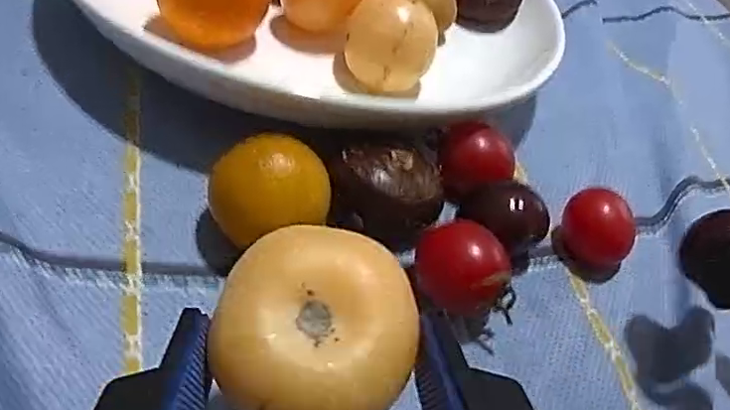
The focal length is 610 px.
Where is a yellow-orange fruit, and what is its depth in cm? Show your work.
Position in the image: (268, 190)
Opposite edges: (208, 206), (325, 168)
Size in the image = √((325 − 208)² + (206 − 168)²) = 123 px
Actual size ≈ 3.6 cm
Depth = focal length × actual size ÷ size in the image = 610 × 3.6 ÷ 123 = 17.9 cm
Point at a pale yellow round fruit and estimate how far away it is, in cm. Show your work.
Position in the image: (313, 348)
Opposite edges: (220, 296), (413, 371)
Size in the image = √((413 − 220)² + (371 − 296)²) = 207 px
Actual size ≈ 3.9 cm
Depth = focal length × actual size ÷ size in the image = 610 × 3.9 ÷ 207 = 11.5 cm
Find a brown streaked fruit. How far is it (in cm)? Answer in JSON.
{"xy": [385, 193], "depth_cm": 19.5}
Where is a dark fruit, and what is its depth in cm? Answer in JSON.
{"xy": [507, 214], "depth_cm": 19.6}
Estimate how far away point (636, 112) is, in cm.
30.0
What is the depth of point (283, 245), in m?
0.12
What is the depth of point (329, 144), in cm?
21.6
